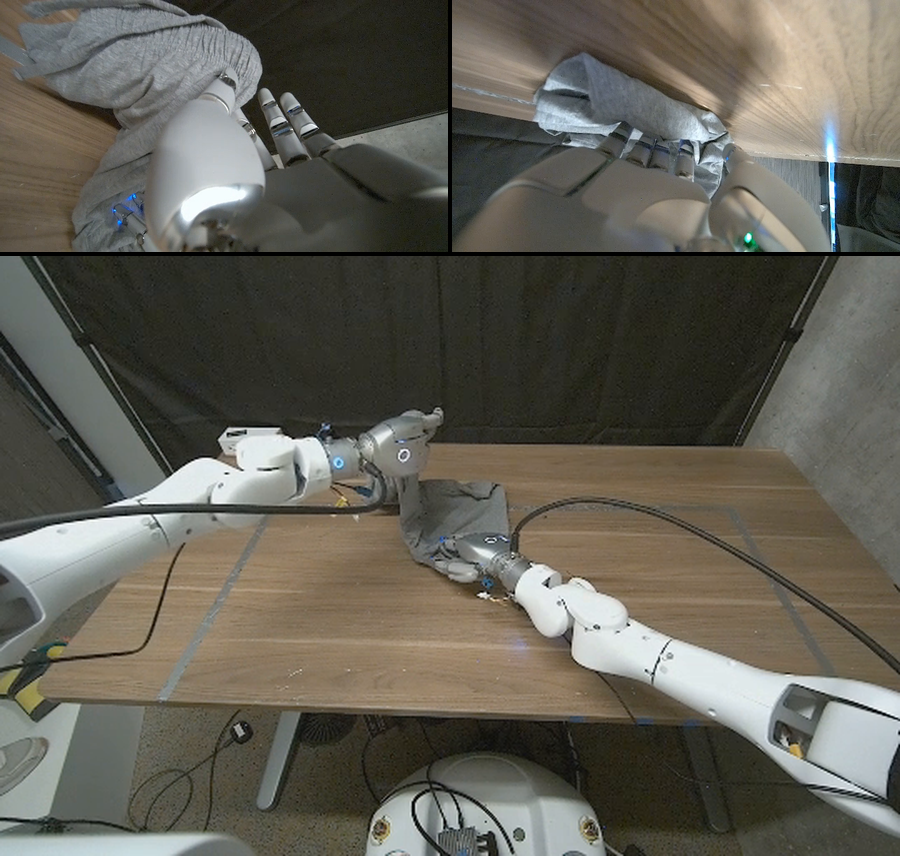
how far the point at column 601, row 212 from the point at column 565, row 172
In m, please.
0.022
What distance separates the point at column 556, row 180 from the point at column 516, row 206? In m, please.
0.012
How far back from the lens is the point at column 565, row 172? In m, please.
0.061
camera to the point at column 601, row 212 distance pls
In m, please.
0.054
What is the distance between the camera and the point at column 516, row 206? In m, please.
0.049
